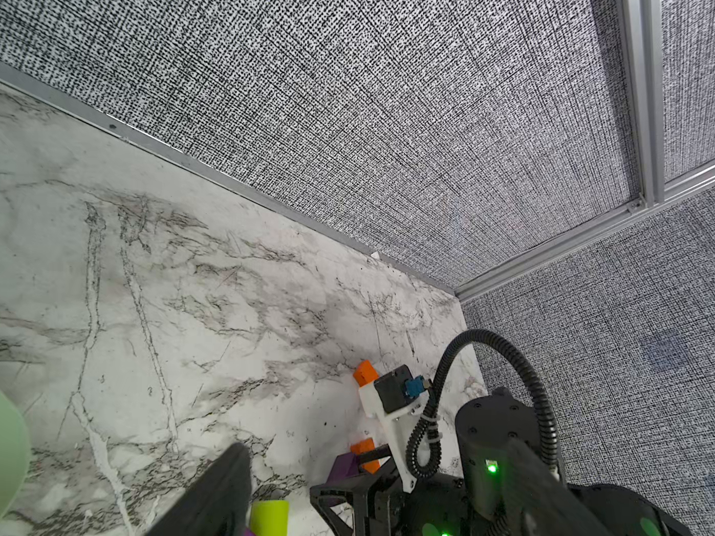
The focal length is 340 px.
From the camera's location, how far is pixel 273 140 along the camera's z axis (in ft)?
1.44

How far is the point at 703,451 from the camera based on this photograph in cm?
56.5

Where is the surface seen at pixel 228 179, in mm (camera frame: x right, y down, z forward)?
(-162, -105, 439)

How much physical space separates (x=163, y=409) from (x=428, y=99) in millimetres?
426

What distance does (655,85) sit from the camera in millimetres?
431

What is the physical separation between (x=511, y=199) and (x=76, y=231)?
2.084 feet

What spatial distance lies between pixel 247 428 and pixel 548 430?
10.07 inches

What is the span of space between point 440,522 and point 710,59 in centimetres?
63.8

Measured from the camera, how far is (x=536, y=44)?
40.0 cm

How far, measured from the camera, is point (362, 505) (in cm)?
26.4

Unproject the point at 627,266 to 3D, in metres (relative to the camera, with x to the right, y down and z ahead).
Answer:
(0.562, -0.004, 0.695)

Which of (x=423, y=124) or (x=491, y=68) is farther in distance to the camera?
(x=423, y=124)

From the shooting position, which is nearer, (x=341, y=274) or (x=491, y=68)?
(x=491, y=68)

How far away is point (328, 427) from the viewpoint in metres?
0.40

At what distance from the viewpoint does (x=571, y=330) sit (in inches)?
28.75

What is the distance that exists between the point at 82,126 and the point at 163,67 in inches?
3.60

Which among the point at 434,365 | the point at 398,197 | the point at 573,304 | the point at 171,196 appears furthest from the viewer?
the point at 573,304

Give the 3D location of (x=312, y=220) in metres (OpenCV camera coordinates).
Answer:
(-0.068, -0.069, 0.535)

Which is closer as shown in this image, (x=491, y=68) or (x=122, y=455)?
(x=122, y=455)

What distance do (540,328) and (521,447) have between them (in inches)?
30.77

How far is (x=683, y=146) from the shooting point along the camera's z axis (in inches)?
23.00

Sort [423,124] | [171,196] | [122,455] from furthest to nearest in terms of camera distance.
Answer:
[423,124], [171,196], [122,455]

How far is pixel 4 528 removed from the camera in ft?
0.66
